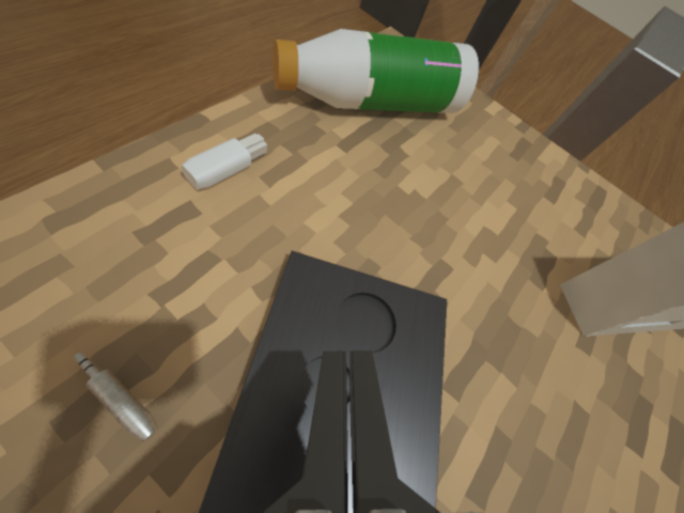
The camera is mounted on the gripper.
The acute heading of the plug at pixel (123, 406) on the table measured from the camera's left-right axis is 40°.
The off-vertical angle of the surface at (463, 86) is 24°.
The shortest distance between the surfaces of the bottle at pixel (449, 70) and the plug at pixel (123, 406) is 7 inches.
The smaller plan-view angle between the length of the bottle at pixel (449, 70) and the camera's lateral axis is 13°.
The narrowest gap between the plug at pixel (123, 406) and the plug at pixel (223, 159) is 4 inches.
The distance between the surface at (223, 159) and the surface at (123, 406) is 5 inches.
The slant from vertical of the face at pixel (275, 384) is 90°.
